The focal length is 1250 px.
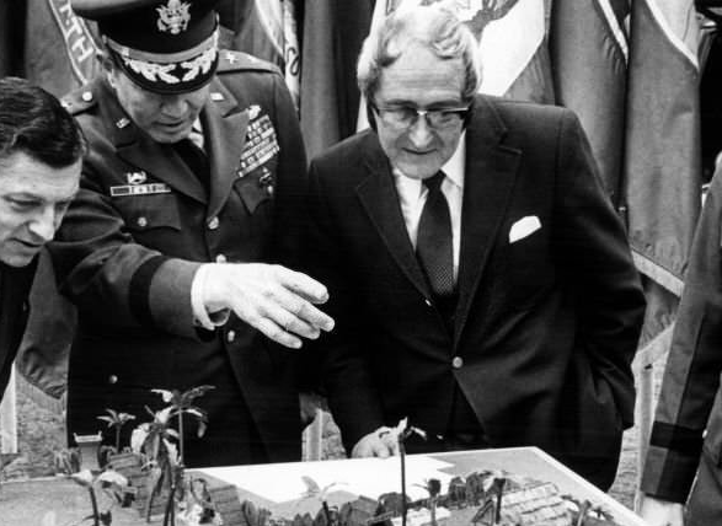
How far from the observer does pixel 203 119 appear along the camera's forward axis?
4.17m

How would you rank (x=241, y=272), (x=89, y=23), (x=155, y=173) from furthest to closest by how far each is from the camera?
1. (x=89, y=23)
2. (x=155, y=173)
3. (x=241, y=272)

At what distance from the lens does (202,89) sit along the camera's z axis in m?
3.92

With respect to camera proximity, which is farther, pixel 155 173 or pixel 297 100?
pixel 297 100

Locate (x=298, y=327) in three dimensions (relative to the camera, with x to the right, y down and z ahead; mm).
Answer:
(-156, 161, 3104)

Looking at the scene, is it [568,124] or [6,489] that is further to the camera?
[568,124]

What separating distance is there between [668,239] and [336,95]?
1.58 meters

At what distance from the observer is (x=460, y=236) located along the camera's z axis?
4.04 meters

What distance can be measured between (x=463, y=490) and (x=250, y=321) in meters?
0.71

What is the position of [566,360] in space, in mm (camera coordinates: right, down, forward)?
(685, 326, 4143)

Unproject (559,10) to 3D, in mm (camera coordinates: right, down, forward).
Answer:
(856, -1091, 5416)

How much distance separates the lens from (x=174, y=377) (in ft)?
13.2

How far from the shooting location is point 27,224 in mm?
3451

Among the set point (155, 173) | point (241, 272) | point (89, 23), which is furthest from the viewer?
point (89, 23)

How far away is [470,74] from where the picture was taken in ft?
12.4

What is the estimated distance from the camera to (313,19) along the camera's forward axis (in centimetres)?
543

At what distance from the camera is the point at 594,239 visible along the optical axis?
13.5 feet

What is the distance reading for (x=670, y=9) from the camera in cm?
534

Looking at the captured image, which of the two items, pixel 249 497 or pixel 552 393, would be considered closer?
pixel 249 497

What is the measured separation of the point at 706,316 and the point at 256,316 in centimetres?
132

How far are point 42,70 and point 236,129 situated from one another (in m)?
1.53

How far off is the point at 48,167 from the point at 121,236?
0.57m

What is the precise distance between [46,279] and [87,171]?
50.4 inches
